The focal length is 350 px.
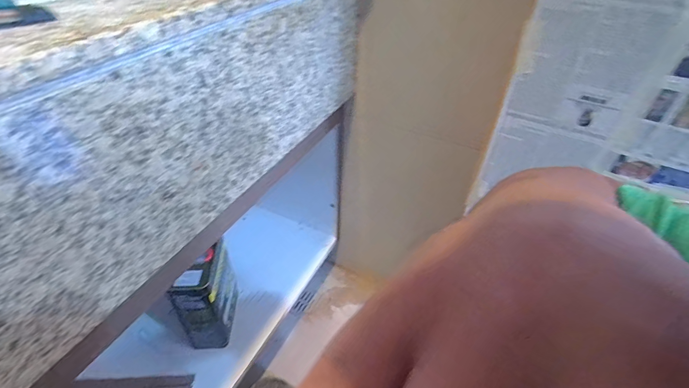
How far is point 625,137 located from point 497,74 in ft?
1.184

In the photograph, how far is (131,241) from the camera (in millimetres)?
375

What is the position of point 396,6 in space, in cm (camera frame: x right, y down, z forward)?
(11.0, -40.2, 75.1)

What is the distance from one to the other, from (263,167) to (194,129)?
173 mm

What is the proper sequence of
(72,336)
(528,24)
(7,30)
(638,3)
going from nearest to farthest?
(7,30) → (72,336) → (638,3) → (528,24)

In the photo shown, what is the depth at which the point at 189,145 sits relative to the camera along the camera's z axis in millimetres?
406

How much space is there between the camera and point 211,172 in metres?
0.457

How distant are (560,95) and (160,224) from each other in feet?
1.847

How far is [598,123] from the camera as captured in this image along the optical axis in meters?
0.502

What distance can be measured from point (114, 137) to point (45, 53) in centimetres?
8.4

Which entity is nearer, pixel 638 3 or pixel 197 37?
pixel 197 37

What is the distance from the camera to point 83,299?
1.136 feet

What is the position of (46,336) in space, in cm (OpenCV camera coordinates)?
(-27.5, 13.2, 32.4)

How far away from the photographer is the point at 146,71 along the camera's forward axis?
1.073 feet

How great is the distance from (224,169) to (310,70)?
244 millimetres

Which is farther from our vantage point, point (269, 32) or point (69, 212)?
point (269, 32)

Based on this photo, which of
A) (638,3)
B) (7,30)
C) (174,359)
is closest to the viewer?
(7,30)

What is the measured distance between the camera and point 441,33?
2.466 feet

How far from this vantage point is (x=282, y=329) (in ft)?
3.580

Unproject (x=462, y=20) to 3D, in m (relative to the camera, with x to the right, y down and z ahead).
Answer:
(0.235, -0.344, 0.697)

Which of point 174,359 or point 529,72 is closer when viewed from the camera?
point 529,72

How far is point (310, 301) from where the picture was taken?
117.6cm

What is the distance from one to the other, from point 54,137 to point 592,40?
601mm
